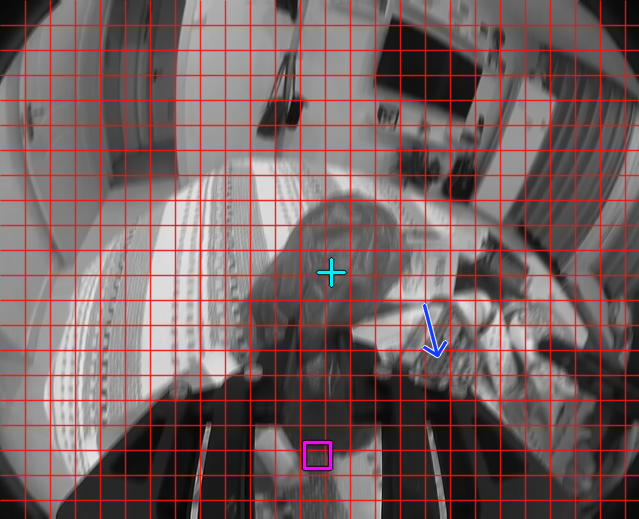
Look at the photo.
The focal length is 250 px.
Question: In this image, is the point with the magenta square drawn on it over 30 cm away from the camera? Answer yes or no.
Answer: no

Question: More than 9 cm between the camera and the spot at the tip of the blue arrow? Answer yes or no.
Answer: yes

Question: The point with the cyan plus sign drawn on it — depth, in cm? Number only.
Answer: 10.9

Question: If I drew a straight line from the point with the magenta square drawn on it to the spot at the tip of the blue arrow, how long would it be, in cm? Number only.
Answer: 10.1

